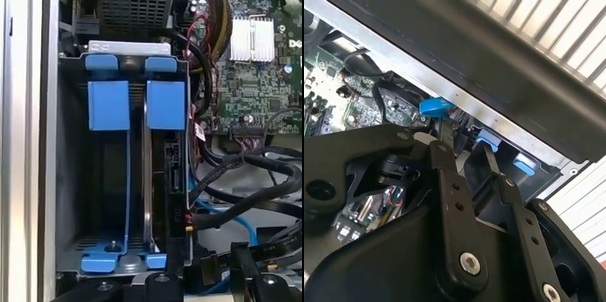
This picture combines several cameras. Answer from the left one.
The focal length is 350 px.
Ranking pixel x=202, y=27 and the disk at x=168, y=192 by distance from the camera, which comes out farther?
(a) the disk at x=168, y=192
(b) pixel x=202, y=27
b
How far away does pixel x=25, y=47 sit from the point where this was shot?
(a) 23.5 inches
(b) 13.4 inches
b
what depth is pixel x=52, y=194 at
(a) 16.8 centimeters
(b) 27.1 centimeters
a
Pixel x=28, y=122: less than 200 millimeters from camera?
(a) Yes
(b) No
b
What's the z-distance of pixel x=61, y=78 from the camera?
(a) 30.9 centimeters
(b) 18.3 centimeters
b
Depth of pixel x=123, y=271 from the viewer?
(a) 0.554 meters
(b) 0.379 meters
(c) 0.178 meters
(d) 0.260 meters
c
